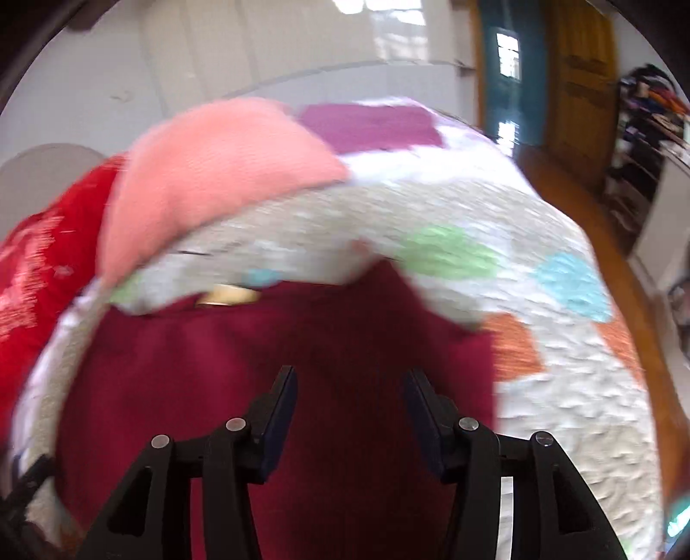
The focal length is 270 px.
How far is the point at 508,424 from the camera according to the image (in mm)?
128

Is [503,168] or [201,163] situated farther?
[503,168]

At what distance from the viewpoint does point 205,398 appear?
164 mm

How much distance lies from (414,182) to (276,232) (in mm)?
197

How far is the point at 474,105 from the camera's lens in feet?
5.134

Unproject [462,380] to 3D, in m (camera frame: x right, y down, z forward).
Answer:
(0.070, 0.045, 0.145)

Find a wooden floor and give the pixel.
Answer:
[572,201]

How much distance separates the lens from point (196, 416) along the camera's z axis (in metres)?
0.156

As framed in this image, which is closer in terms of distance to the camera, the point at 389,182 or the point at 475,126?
the point at 389,182

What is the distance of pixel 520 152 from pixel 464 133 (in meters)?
2.121

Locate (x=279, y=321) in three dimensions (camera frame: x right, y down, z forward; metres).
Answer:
(-0.049, 0.011, 0.192)

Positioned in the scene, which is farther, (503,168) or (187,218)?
(503,168)

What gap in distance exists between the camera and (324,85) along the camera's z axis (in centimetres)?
122.4

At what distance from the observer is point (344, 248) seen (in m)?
0.259

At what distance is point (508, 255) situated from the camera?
213 mm

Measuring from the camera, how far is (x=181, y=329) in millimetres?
202

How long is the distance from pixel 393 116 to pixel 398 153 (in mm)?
197

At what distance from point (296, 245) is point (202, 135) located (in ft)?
0.736
